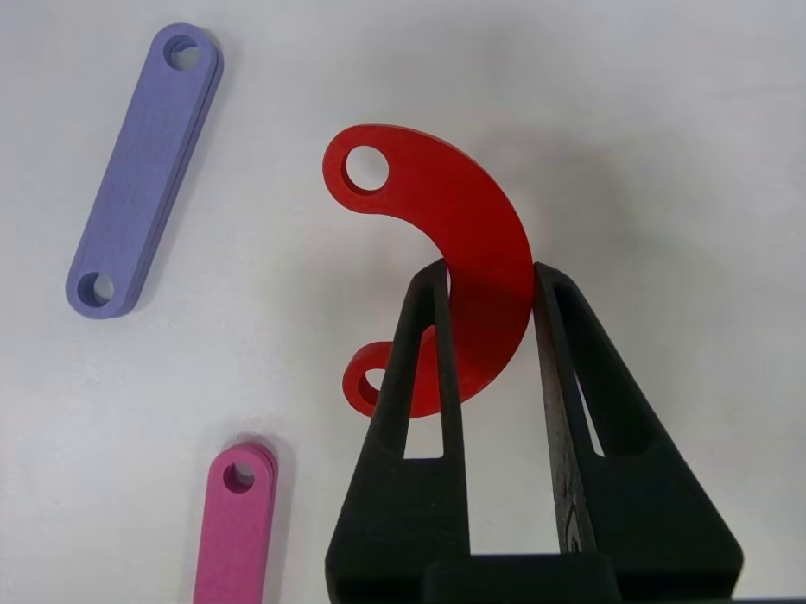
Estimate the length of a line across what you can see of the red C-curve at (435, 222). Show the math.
Actual size ≈ 5.9 cm
Endpoints: (374, 125), (516, 349)
Apparent size = √((516 - 374)² + (349 - 125)²) = 265 px
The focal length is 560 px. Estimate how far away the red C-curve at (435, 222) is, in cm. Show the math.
Distance from the camera = focal length × actual size / apparent size = 560 × 5.9 / 265 = 12.5 cm
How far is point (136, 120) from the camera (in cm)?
15.7
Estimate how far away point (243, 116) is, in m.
0.17
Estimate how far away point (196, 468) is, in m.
0.17
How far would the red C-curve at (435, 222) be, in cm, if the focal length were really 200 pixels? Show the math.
Distance from the camera = focal length × actual size / apparent size = 200 × 5.9 / 265 = 4.5 cm
